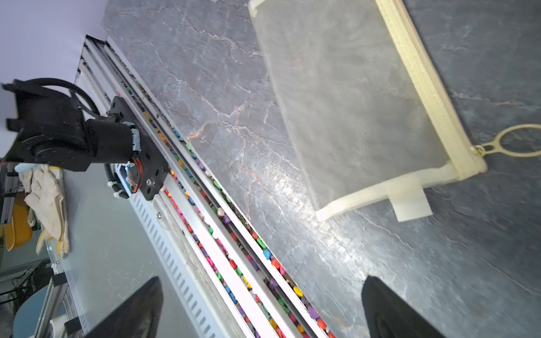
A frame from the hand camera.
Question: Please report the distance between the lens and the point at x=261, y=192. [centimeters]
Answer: 23.1 centimeters

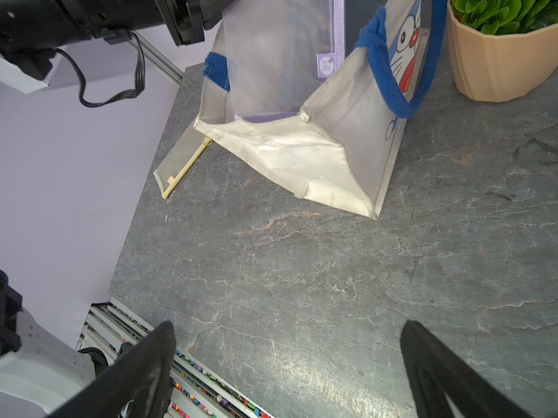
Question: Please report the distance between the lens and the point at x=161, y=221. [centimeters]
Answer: 63.6 centimeters

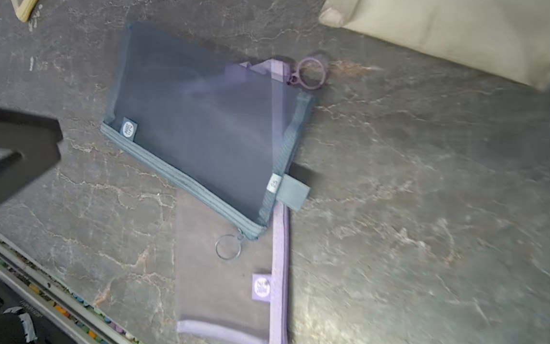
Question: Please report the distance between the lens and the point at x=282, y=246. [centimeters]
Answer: 26.5 centimeters

